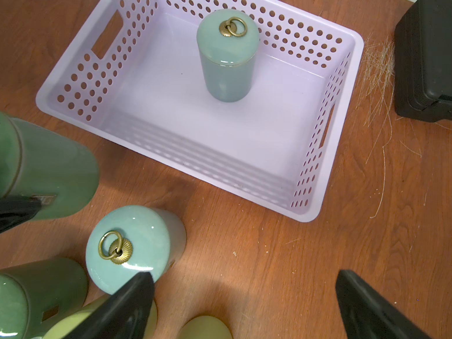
Measured sideways from the fingers, the position of the basket at (x=232, y=140) is 2.5 centimetres left.
